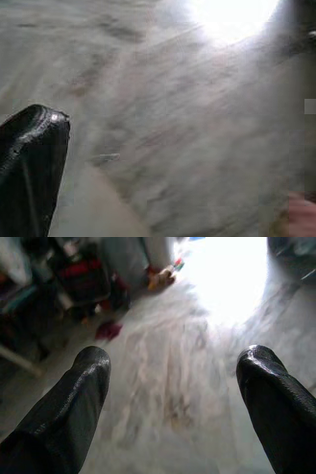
Pixel (x=9, y=157) has a depth from the camera of 7 cm.
A straight line from pixel (x=108, y=165) to pixel (x=288, y=219) would be 55 cm long.
Pixel (x=136, y=111) sits 107 cm from the camera.
